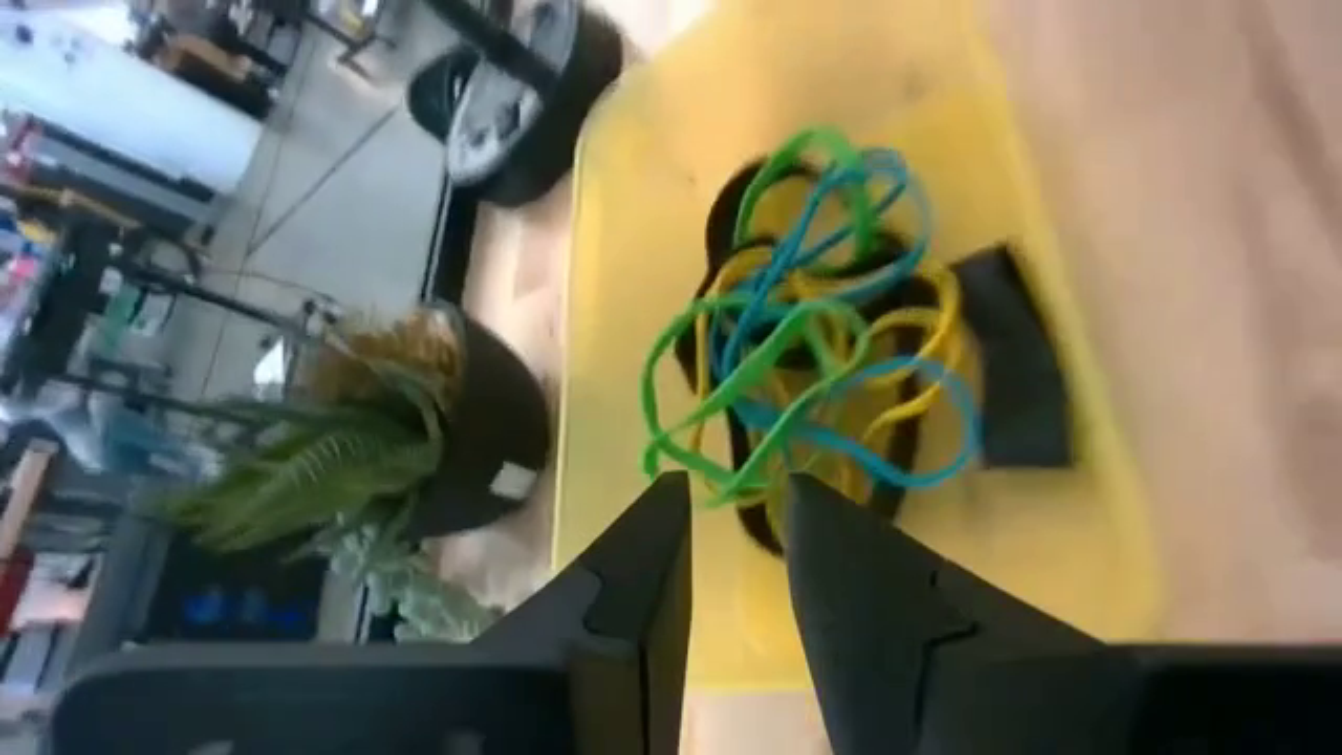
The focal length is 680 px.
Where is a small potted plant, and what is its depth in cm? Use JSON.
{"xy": [393, 460], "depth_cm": 22.7}
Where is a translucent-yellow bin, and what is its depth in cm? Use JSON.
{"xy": [877, 70], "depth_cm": 21.8}
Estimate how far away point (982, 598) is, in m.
0.065
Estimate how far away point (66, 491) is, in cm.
238.7
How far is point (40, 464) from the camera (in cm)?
217.6
